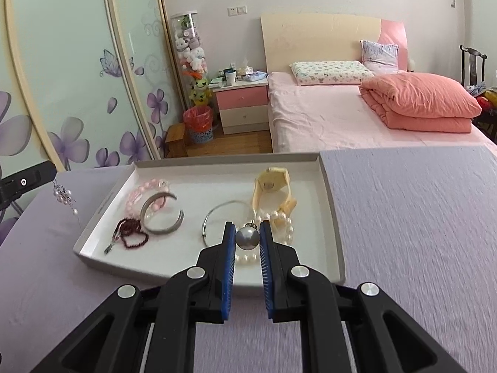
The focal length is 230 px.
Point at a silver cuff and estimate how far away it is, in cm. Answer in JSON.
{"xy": [162, 216], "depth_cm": 30.8}
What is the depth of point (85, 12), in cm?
77.7
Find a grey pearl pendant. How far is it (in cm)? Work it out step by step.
Position in the image: (247, 238)
Endpoints: (241, 227), (254, 248)
Span in pixels = √((254 − 241)² + (248 − 227)²) = 25 px
Actual span ≈ 1.4 cm
Distance = focal length × actual span / span in pixels = 230 × 1.4 / 25 = 12.9 cm
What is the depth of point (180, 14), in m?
1.597
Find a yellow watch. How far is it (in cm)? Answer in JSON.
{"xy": [270, 187], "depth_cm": 31.5}
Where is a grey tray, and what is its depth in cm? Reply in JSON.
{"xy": [333, 227], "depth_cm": 23.3}
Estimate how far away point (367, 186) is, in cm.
30.4
